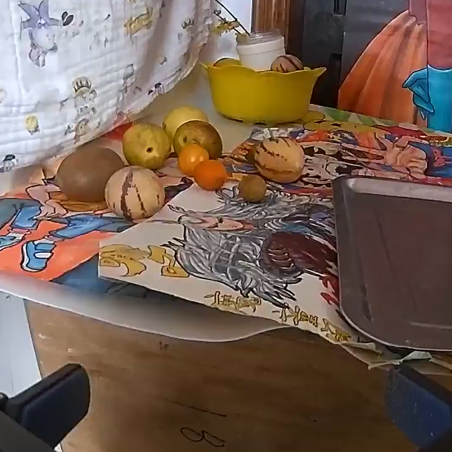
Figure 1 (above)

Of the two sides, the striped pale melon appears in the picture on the left.
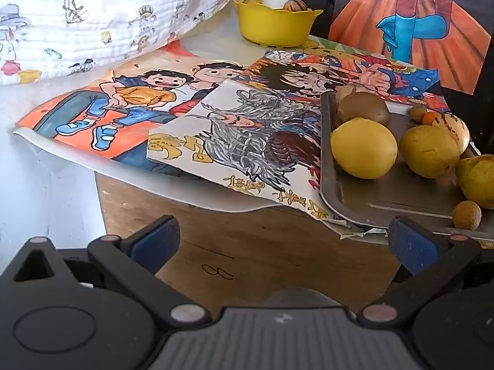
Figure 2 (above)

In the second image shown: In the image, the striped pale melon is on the right.
